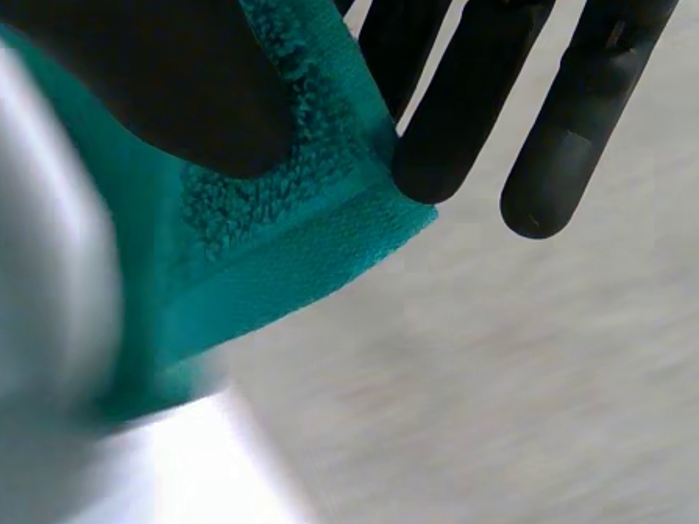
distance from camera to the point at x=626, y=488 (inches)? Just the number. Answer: 21.1
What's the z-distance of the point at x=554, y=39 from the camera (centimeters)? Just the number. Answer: 51.7
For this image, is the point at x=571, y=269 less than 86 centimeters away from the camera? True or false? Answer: true
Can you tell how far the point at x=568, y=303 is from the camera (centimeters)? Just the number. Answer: 53.3
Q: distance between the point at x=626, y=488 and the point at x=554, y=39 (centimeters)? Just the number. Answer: 39.0
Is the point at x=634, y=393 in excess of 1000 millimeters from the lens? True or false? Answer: false
